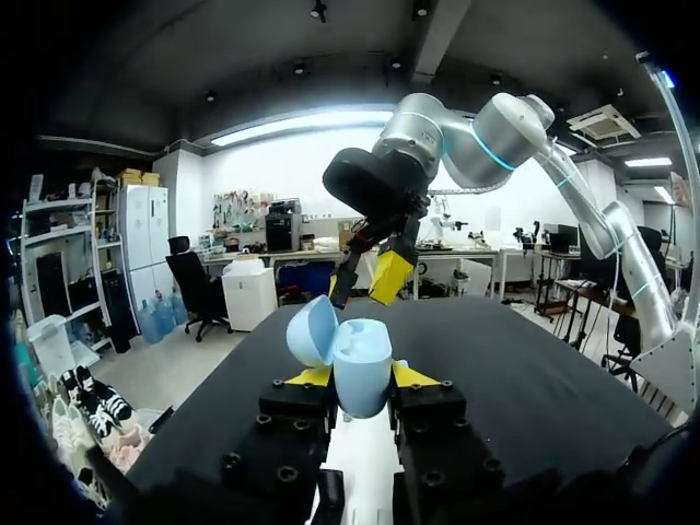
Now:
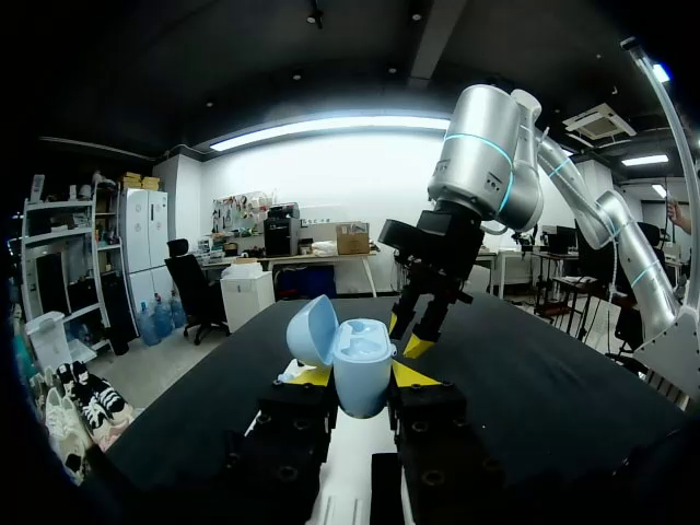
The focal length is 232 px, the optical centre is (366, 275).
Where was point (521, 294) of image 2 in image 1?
[521, 292]
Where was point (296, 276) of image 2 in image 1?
[298, 272]
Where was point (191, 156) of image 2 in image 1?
[192, 151]
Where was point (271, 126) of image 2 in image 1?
[274, 120]
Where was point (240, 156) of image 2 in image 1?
[241, 151]
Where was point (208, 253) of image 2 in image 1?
[209, 248]
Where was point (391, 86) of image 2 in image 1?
[395, 81]
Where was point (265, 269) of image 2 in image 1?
[266, 265]
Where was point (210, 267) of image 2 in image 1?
[211, 263]
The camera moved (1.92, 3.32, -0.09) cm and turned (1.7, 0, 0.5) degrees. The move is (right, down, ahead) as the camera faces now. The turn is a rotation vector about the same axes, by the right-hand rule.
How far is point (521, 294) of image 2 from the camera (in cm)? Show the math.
In image 1: (521, 292)
Lens distortion: too large to triangulate
Depth ≈ 309.9 cm
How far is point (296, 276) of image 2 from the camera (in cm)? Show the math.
In image 1: (298, 272)
Lens distortion: small
Corrected for the turn = (298, 272) rotated by (-1.7, 0, -0.5) degrees = (298, 279)
Disparity in y = 279 - 276 = 3 px, too small to triangulate
Depth ≈ 282.1 cm
